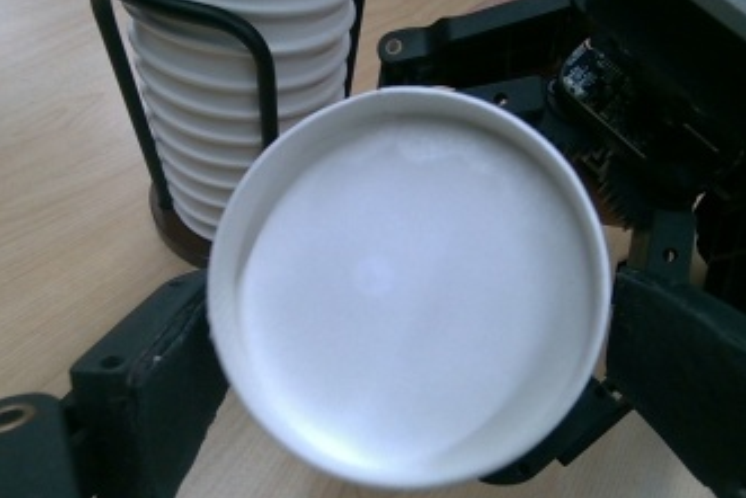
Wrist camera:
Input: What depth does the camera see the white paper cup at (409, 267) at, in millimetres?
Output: 80 millimetres
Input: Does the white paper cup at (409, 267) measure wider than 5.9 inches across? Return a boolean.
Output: false
